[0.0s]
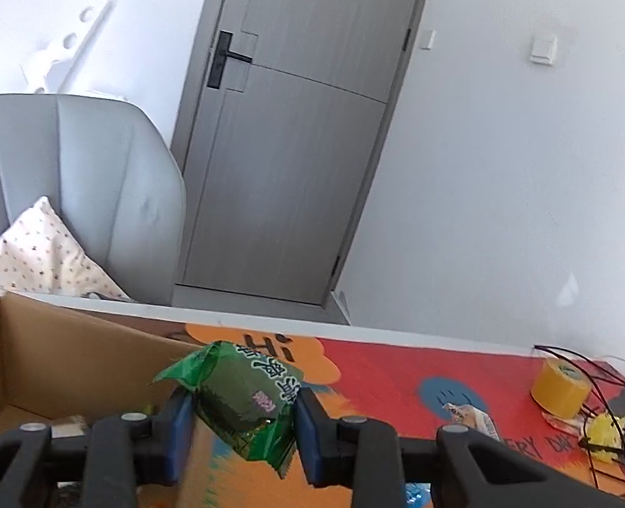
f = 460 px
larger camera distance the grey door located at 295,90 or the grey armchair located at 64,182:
grey door
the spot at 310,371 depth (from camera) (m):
0.5
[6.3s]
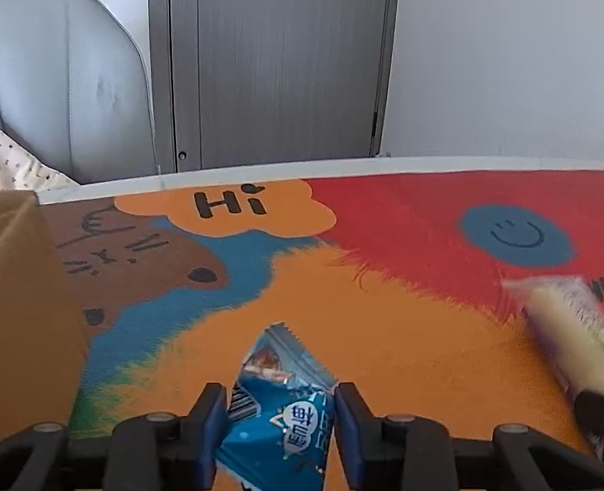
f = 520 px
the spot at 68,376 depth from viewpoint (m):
0.2
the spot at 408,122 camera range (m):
1.8
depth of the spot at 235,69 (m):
1.8
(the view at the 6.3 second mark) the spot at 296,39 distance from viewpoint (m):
1.8
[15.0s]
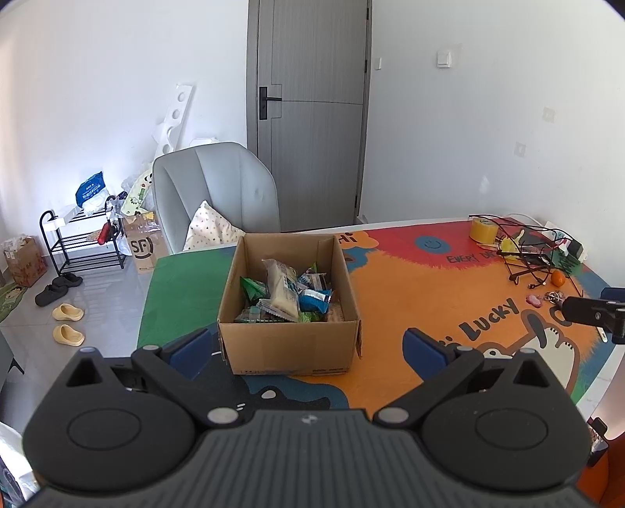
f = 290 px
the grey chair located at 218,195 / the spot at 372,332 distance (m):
0.8
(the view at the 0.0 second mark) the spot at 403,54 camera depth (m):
1.9
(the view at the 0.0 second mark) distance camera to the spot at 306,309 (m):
2.2
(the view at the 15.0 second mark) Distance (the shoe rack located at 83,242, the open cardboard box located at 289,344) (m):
2.2
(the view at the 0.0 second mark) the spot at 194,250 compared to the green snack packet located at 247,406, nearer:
green snack packet located at 247,406
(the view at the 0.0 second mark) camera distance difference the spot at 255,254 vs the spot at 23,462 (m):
2.0
